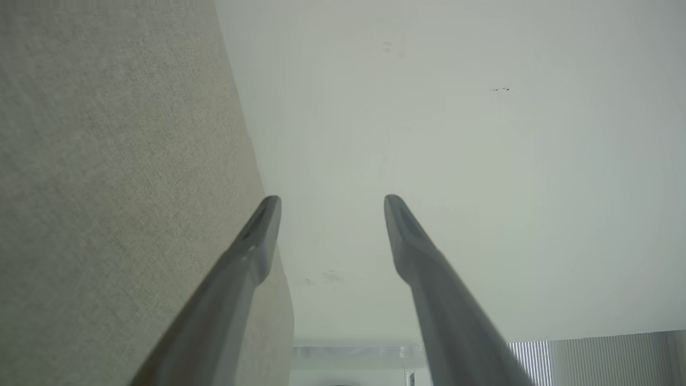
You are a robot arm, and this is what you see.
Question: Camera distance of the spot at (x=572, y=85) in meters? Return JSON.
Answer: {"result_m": 0.54}

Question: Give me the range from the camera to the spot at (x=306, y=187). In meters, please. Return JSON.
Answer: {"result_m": 0.70}

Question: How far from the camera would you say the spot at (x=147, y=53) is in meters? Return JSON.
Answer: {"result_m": 0.20}

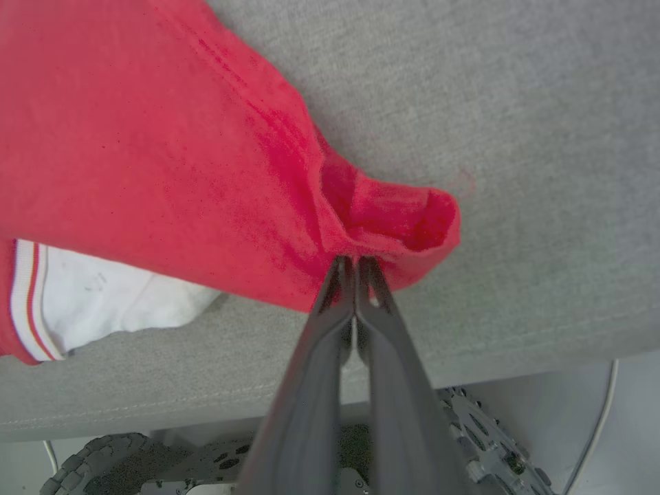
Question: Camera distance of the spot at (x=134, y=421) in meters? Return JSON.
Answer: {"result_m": 0.19}

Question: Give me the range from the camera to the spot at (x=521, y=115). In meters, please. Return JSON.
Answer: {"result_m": 0.11}

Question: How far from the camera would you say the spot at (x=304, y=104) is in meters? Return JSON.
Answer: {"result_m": 0.13}

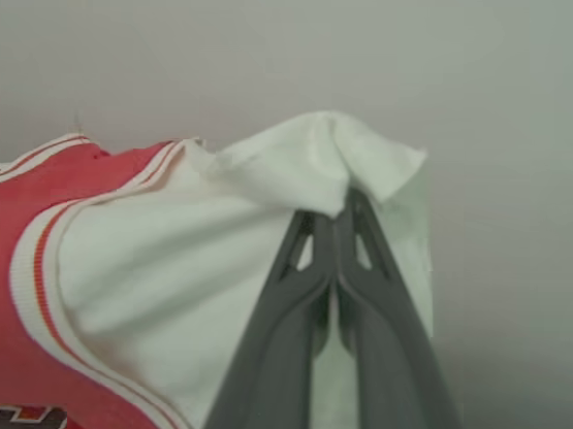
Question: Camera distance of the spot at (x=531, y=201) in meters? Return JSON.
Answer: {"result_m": 0.29}

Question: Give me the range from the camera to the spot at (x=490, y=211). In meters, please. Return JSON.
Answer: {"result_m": 0.30}

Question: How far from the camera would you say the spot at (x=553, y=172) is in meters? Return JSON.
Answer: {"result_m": 0.27}

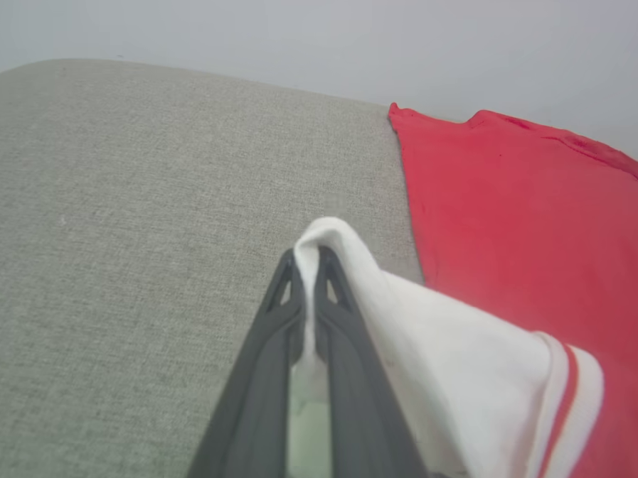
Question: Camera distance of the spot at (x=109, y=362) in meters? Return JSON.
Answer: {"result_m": 0.14}

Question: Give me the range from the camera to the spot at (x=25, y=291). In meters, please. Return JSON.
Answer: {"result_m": 0.15}

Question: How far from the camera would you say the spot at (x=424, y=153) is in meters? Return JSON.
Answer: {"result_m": 0.29}

